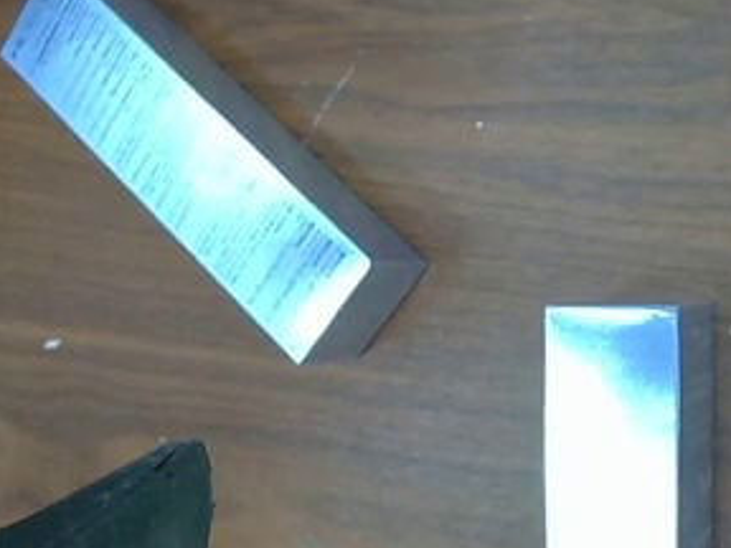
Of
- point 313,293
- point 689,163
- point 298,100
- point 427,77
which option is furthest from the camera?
point 298,100

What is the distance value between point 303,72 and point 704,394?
0.594ft

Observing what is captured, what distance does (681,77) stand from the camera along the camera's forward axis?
0.295 metres

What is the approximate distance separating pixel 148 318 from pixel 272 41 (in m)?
0.117

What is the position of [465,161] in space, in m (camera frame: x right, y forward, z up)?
(0.034, 0.332, 0.037)

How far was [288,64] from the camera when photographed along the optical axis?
36.8 centimetres

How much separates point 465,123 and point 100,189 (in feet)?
0.527

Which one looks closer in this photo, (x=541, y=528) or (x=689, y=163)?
(x=689, y=163)

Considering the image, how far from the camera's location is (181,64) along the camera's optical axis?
356mm

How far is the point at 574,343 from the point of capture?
0.875 feet

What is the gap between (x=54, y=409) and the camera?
1.407ft

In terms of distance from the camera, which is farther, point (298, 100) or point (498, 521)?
point (298, 100)

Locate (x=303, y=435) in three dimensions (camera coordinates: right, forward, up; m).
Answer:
(-0.022, 0.366, -0.059)

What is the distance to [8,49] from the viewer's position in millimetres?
384

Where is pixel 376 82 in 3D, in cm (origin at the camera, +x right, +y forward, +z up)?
(0.5, 34.9, 6.5)

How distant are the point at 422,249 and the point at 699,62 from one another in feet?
0.356

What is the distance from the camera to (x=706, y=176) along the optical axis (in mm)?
291

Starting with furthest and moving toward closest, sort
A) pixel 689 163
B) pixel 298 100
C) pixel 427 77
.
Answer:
pixel 298 100 > pixel 427 77 > pixel 689 163

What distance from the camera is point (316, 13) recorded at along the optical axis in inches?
14.24

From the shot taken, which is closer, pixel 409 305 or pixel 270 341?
pixel 409 305

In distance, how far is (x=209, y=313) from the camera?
38.7 centimetres

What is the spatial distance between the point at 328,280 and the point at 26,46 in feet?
0.496

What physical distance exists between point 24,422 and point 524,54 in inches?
10.35
